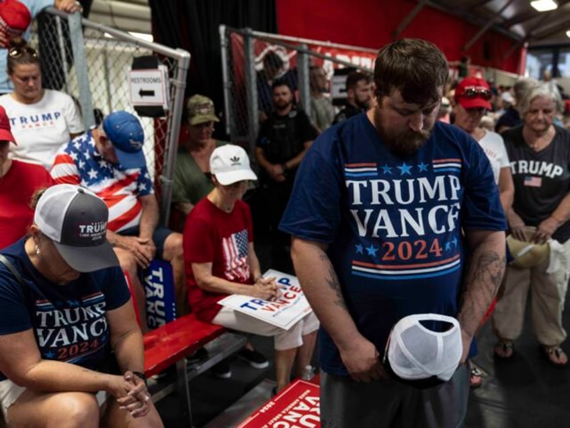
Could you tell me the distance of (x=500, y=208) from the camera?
1396 mm

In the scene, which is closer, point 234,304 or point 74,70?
point 234,304

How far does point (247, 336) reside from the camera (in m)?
3.09

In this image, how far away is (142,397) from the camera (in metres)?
1.62

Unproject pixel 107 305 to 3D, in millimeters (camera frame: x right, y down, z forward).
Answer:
(-611, 314, 1729)

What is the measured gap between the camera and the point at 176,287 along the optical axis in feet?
9.51

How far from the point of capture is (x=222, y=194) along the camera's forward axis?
252cm

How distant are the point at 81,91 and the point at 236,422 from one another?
2.03m

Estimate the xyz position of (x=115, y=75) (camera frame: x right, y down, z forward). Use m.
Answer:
(-1.47, -1.19, 4.33)

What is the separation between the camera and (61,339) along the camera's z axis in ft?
5.29

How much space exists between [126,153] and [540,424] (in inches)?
98.8

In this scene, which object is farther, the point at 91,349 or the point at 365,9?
the point at 365,9

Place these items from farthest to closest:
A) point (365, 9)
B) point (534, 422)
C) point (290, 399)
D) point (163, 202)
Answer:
point (365, 9) > point (163, 202) > point (534, 422) > point (290, 399)

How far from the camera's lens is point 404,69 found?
1150 mm

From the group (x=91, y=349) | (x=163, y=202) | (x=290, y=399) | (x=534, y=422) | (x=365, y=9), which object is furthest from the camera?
(x=365, y=9)

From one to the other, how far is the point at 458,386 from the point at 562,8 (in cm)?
1354

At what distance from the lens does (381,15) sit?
8633mm

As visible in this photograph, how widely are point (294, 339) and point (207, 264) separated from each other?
1.85 feet

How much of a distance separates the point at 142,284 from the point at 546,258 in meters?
2.30

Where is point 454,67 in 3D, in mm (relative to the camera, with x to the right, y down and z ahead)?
(3093, -2664, 9133)

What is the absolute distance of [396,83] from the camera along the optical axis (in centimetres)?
117

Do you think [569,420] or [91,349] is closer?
[91,349]

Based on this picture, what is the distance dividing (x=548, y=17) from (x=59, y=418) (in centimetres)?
1546
